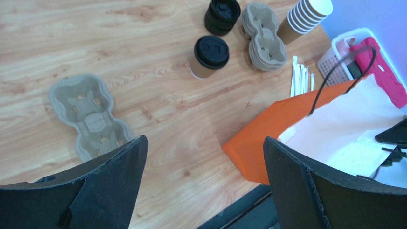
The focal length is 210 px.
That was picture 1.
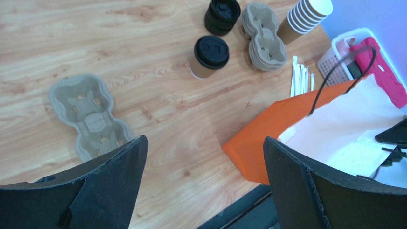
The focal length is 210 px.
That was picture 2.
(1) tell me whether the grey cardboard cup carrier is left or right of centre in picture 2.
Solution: left
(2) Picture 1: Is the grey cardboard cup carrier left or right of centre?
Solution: left
